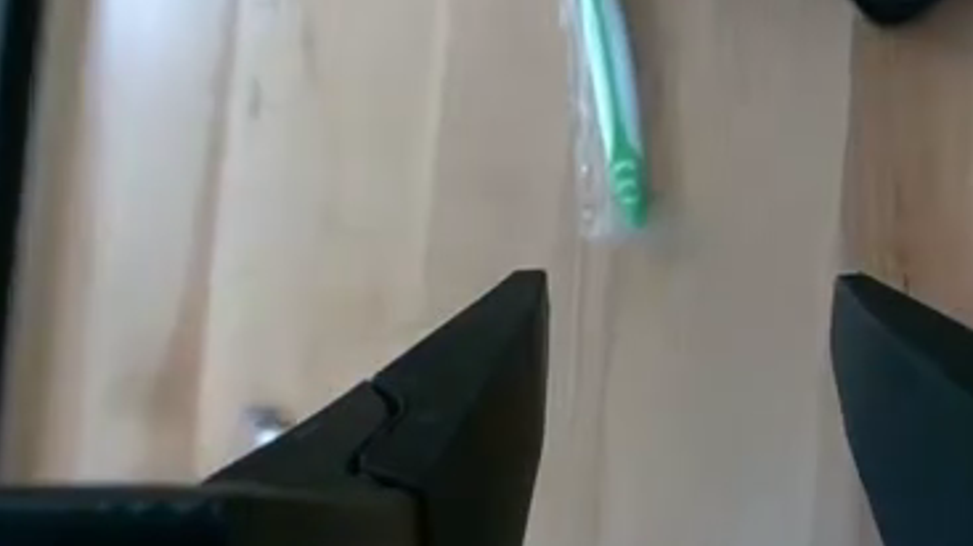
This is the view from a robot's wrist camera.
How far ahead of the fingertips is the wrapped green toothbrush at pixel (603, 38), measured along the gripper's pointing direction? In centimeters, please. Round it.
18
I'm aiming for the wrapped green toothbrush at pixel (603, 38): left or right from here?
left
